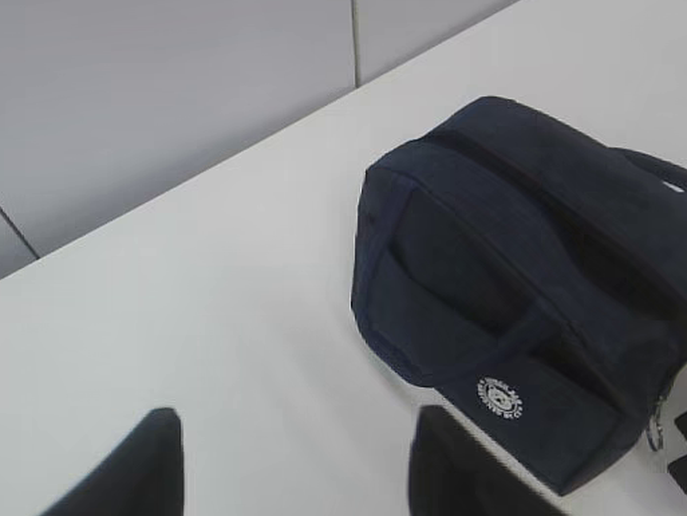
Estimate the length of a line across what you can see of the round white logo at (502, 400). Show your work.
Real size: about 3.3 cm
Opposite edges: (480, 381), (520, 415)
Size in pixels = sqrt((520 - 480)^2 + (415 - 381)^2) = 52 px
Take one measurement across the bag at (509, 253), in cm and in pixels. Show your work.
Real size: about 20.8 cm
Opposite edges: (375, 164), (680, 368)
Size in pixels = sqrt((680 - 375)^2 + (368 - 164)^2) = 367 px
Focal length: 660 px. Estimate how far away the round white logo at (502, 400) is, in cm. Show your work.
Distance from the camera = focal length * real size / size in pixels = 660 * 3.3 / 52 = 41.9 cm
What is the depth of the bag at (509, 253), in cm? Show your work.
Distance from the camera = focal length * real size / size in pixels = 660 * 20.8 / 367 = 37.4 cm
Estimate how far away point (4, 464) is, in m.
0.55
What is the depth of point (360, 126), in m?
0.71
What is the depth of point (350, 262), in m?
0.61
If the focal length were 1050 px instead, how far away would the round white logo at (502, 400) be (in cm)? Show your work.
Distance from the camera = focal length * real size / size in pixels = 1050 * 3.3 / 52 = 66.6 cm
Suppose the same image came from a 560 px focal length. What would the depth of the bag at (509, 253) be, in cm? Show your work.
Distance from the camera = focal length * real size / size in pixels = 560 * 20.8 / 367 = 31.7 cm
